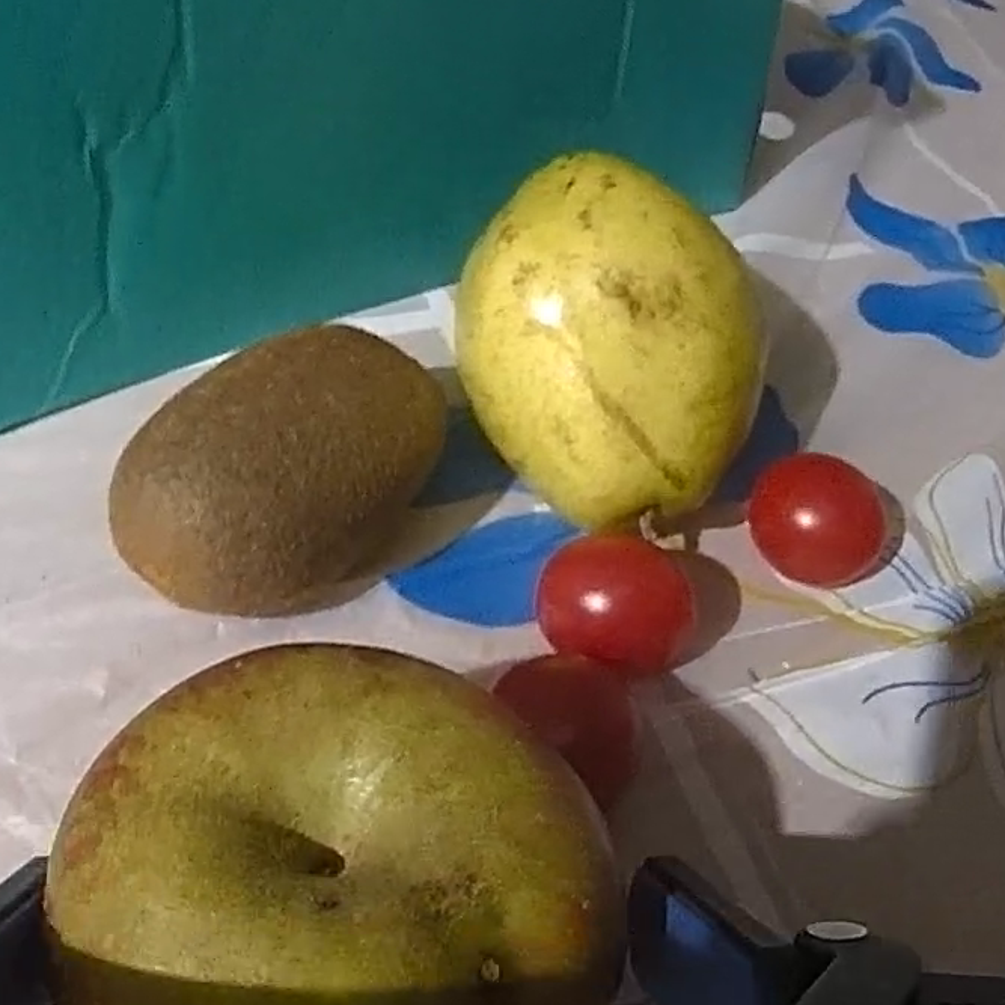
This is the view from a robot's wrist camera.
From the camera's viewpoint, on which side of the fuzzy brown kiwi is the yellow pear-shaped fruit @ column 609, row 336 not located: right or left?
left
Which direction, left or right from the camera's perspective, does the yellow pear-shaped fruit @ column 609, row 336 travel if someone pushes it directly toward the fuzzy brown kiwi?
left
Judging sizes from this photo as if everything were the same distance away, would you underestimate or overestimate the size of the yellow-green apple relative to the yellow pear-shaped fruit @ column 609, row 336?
overestimate
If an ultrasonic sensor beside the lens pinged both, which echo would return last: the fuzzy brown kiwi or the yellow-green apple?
the fuzzy brown kiwi
